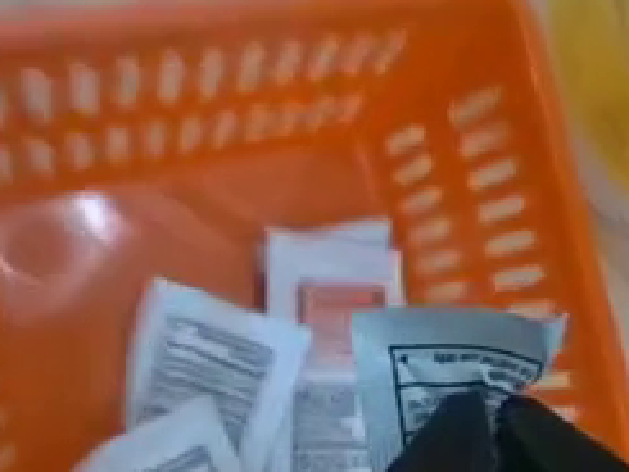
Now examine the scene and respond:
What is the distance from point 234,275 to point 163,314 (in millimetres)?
19

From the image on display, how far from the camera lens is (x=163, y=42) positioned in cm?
13.4

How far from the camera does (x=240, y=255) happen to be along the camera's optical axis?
17.9cm

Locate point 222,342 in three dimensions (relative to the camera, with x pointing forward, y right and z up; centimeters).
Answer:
(16.7, -1.8, -2.1)

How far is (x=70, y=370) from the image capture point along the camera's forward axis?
165 mm

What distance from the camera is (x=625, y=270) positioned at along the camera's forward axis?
212 mm

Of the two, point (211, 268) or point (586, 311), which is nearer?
point (586, 311)

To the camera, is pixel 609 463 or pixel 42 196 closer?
pixel 609 463

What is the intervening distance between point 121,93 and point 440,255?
0.233ft

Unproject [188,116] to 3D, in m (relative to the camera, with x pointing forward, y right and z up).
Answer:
(0.159, -0.022, 0.022)

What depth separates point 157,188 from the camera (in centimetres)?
17.6

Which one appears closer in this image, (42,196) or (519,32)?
(519,32)

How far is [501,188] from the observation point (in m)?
0.156

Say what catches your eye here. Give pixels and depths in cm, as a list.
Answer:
- orange basket (209,260): 17.7 cm
- packet (453,375): 10.9 cm

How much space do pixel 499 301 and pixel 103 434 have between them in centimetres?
8.1

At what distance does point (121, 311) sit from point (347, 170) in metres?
0.058

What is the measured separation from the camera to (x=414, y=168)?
179mm

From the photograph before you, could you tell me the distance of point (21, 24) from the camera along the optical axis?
124 mm
